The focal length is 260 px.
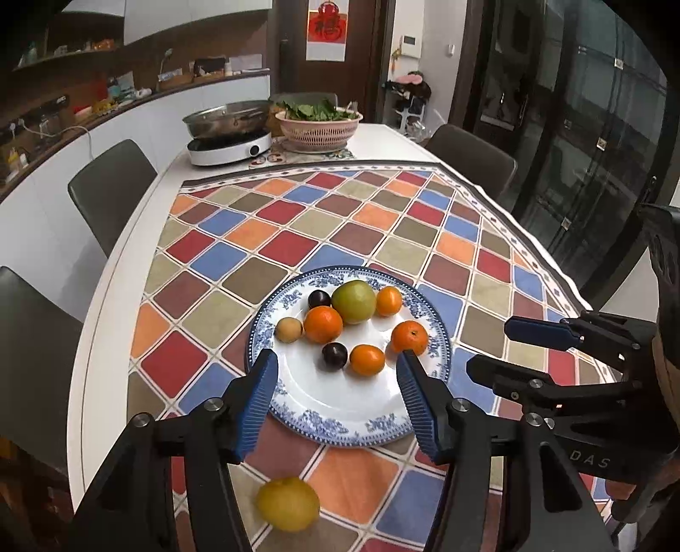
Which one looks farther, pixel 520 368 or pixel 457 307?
pixel 457 307

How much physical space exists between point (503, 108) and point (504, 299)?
2.702m

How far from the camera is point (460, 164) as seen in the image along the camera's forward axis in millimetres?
690

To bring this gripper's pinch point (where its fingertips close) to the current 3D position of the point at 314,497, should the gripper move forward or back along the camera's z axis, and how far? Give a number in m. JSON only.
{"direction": "forward", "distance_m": 0.020}

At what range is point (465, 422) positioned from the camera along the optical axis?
68 mm

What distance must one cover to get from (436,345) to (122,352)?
0.381m

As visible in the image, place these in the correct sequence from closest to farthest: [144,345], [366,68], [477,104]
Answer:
[144,345]
[477,104]
[366,68]

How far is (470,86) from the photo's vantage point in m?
1.233

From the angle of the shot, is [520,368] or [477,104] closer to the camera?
[520,368]

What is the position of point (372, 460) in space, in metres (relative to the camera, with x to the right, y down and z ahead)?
(0.031, 0.154, 0.198)

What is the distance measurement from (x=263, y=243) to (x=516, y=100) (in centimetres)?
290.6

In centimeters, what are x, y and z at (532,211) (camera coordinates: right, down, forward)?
(114.3, -45.2, 117.0)

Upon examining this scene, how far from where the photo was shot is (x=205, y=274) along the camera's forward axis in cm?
33.4

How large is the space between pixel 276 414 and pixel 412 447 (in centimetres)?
12.9

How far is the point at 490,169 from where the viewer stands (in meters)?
0.611

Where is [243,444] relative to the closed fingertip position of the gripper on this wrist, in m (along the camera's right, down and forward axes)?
(-0.030, 0.016, -0.060)

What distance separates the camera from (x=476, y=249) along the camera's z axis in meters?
0.411

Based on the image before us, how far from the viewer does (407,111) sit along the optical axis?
5.463 ft

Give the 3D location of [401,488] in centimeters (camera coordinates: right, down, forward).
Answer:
(5.7, 17.9, 17.8)

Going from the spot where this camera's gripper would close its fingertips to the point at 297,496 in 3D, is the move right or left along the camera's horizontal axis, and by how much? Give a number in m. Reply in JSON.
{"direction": "left", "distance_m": 0.028}

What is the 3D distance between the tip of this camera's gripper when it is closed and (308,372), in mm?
133

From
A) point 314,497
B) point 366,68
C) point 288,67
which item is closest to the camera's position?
point 314,497

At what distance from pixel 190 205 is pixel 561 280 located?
0.771m

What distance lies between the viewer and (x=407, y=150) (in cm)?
75.2

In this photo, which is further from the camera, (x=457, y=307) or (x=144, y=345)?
(x=457, y=307)

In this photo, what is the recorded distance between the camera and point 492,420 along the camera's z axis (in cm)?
7.2

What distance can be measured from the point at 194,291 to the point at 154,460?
300mm
